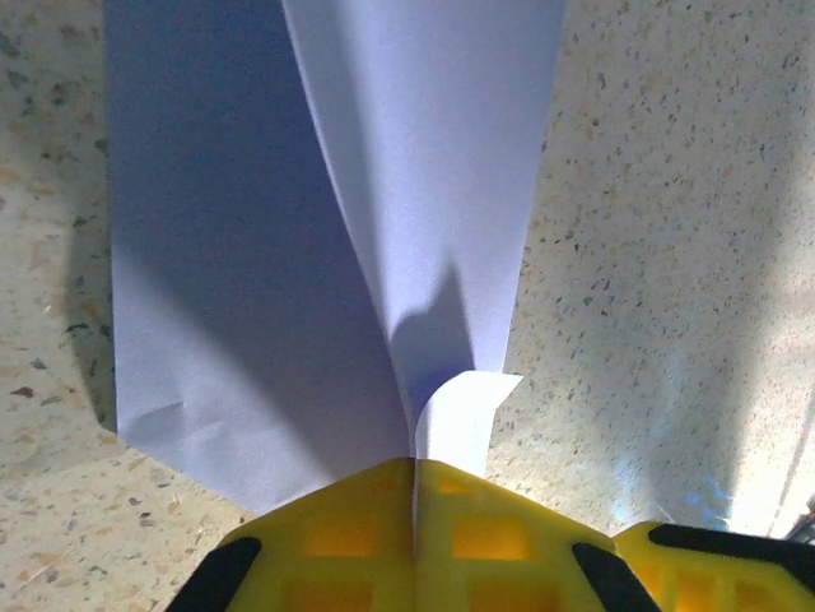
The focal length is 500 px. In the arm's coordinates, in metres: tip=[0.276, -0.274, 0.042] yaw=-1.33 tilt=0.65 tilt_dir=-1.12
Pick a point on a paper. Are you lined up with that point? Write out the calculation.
Paper: pixel (321, 213)
Spot straight below the gripper: (344, 422)
Offset right in the image: about -0.003 m
Offset up in the image: about 0.048 m
Image right, in the arm's axes = (cos(yaw), sin(yaw)) = (cos(-1.33), sin(-1.33)) = (0.238, -0.971)
Image up, in the arm's axes = (-sin(yaw), cos(yaw)) = (0.971, 0.238)
Move = offset right * image right + offset up * image up = -0.003 * (0.238, -0.971) + 0.048 * (0.971, 0.238) = (0.046, 0.014) m
New position = tip + move = (0.276, -0.274) + (0.046, 0.014) = (0.322, -0.260) m
Length of the move = sqrt(0.046^2 + 0.014^2) = 0.048 m
Lined up (within 0.02 m)? 0.048 >= 0.02, so no
